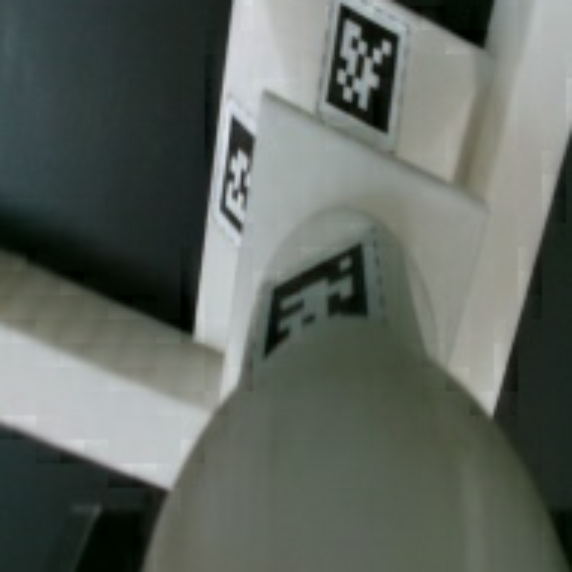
1. Please identify which of the spot at (564, 31) and the spot at (359, 155) is nearest the camera.
The spot at (359, 155)
2. Would you say the spot at (317, 146) is behind the spot at (206, 401), depth-wise, from the camera's view?
No
3. Guess how far the spot at (158, 338) is from the lens.
17.8 centimetres
